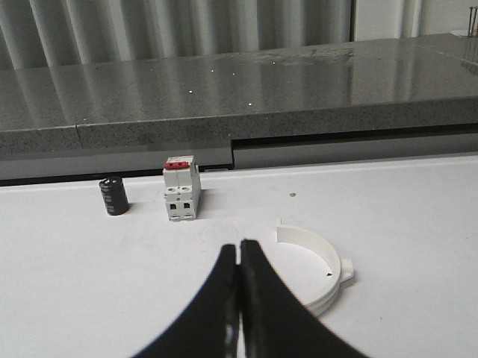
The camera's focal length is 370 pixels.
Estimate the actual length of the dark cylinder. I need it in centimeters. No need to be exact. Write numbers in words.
Five centimetres.

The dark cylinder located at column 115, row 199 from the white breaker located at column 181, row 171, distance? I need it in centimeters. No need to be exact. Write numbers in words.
Eleven centimetres.

